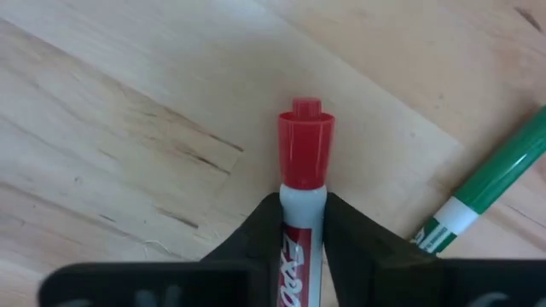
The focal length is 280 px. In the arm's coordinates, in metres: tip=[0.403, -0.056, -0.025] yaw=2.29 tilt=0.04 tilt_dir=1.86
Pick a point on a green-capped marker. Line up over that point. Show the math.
Green-capped marker: pixel (503, 169)
Where the gripper would land: (301, 202)
Gap right in the image ~ 0.062 m
Gap up in the image ~ 0.022 m
Image right, in the arm's axes = (cos(yaw), sin(yaw)) = (cos(2.29), sin(2.29)) = (-0.659, 0.752)
Image up, in the arm's axes = (-sin(yaw), cos(yaw)) = (-0.752, -0.659)
Move = gap right * image right + gap up * image up = 0.062 * (-0.659, 0.752) + 0.022 * (-0.752, -0.659) = (-0.057, 0.032) m
New position = tip + move = (0.403, -0.056) + (-0.057, 0.032) = (0.346, -0.024) m
Length of the move = sqrt((-0.057)**2 + 0.032**2) = 0.065 m
Lined up already (within 0.02 m)? 0.065 >= 0.02, so no
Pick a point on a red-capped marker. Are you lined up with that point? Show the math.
Red-capped marker: pixel (305, 124)
Where the gripper would land: (301, 202)
Gap right in the image ~ -0.003 m
Gap up in the image ~ 0.037 m
Image right, in the arm's axes = (cos(yaw), sin(yaw)) = (cos(2.29), sin(2.29)) = (-0.659, 0.752)
Image up, in the arm's axes = (-sin(yaw), cos(yaw)) = (-0.752, -0.659)
Move = gap right * image right + gap up * image up = -0.003 * (-0.659, 0.752) + 0.037 * (-0.752, -0.659) = (-0.026, -0.027) m
New position = tip + move = (0.403, -0.056) + (-0.026, -0.027) = (0.377, -0.083) m
Length of the move = sqrt((-0.026)**2 + (-0.027)**2) = 0.037 m
Lined up (within 0.02 m)? 0.037 >= 0.02, so no
